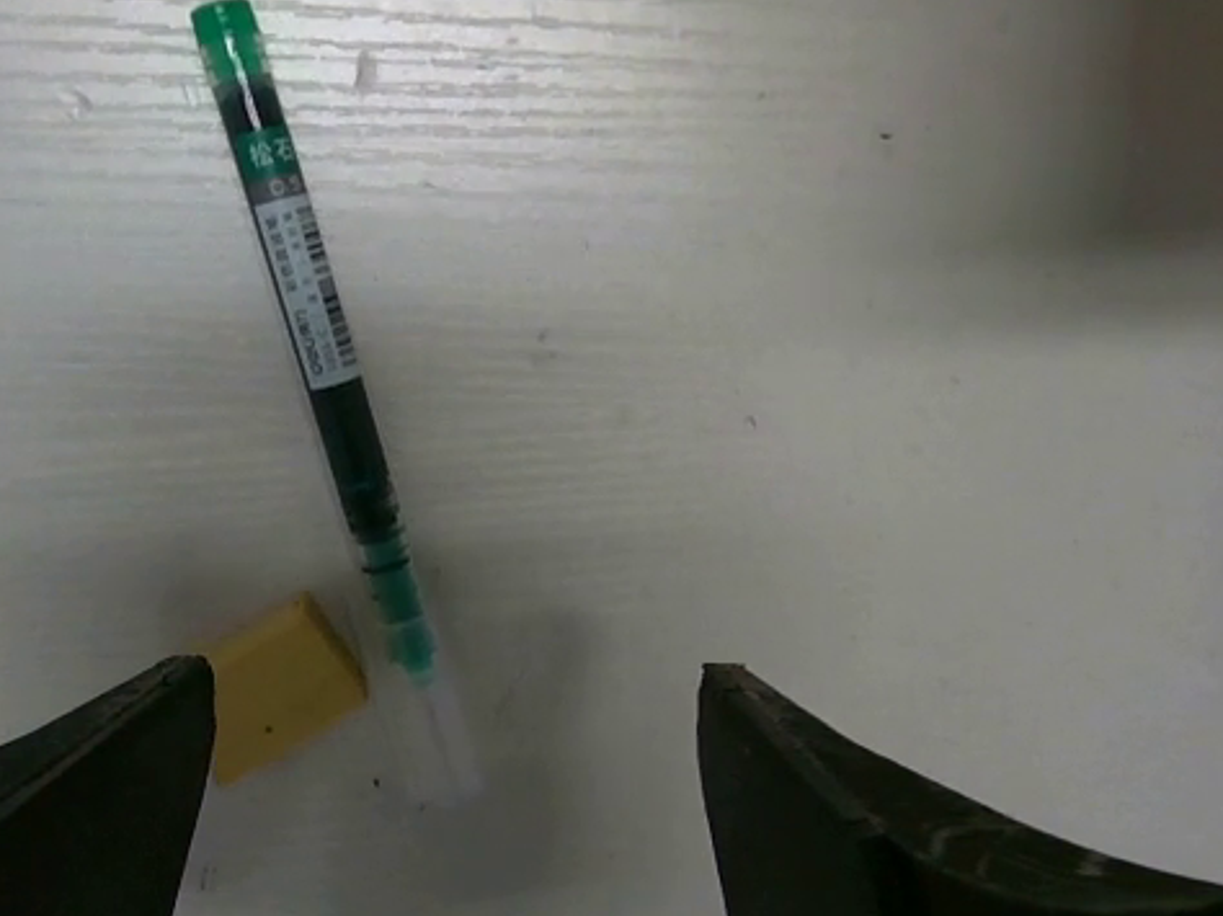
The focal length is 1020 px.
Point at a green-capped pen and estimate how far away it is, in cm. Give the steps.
Position in the image: (326, 367)
Endpoints: (217, 3), (461, 789)
Apparent span = sqrt((461 - 217)^2 + (789 - 3)^2) = 823 px
True span ≈ 14.3 cm
Depth = focal length * true span / apparent span = 1020 * 14.3 / 823 = 17.7 cm
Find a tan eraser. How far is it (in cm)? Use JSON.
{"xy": [279, 685], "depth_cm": 17.9}
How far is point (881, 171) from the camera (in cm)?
17.7
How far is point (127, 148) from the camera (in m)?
0.159
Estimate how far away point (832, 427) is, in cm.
19.1
